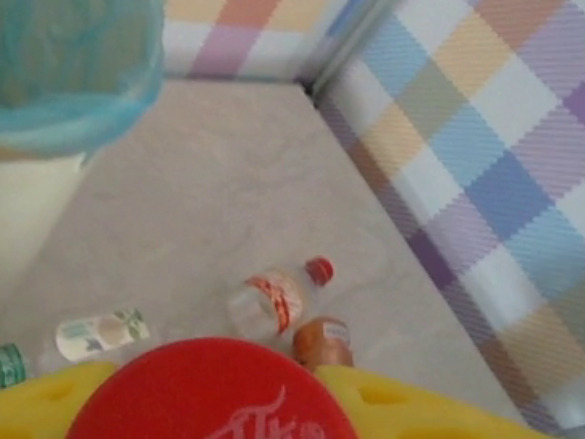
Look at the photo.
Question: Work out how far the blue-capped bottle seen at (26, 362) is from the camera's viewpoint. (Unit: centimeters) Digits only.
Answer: 46.0

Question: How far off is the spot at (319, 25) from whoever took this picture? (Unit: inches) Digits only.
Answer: 37.5

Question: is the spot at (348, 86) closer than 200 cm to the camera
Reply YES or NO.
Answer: YES

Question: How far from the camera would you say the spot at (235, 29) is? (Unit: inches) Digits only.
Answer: 34.0

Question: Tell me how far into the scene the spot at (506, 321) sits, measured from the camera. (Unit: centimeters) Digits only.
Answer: 88.7

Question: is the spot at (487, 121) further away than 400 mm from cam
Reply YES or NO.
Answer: YES

